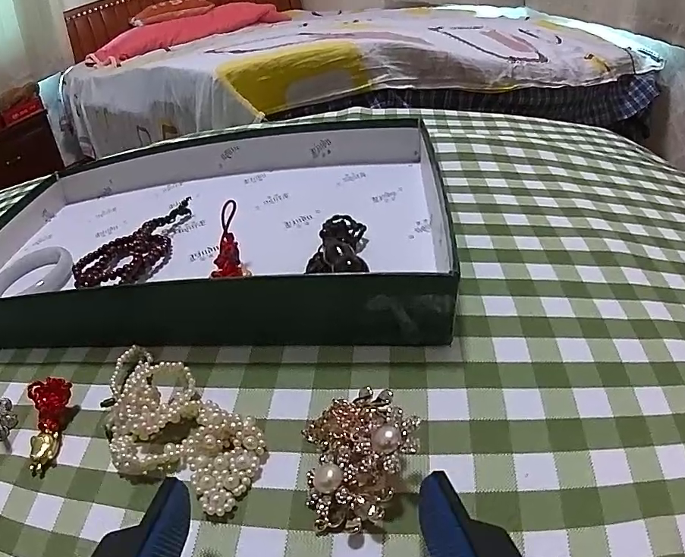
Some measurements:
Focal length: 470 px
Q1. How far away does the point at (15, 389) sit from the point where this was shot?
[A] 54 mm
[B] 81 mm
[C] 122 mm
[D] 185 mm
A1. [D]

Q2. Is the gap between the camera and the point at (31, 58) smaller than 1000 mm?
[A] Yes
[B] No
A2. [B]

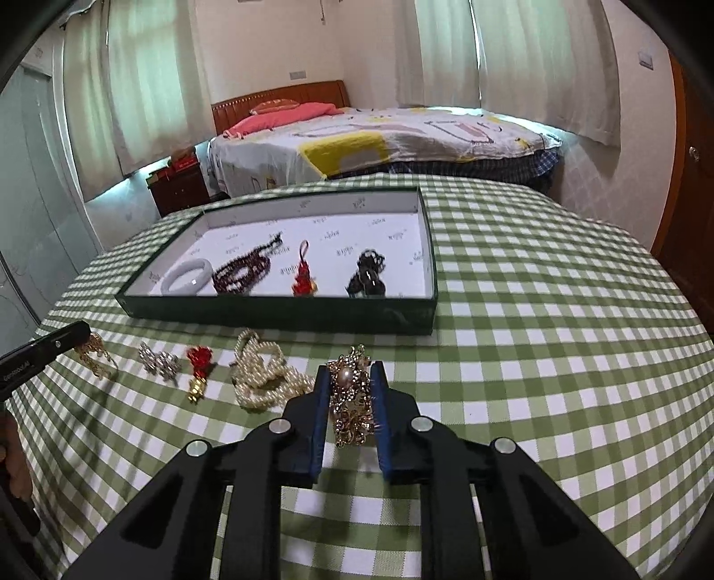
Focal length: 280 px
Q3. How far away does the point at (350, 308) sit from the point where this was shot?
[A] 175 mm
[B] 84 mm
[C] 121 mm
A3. [A]

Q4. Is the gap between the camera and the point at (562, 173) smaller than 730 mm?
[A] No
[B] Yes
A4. [A]

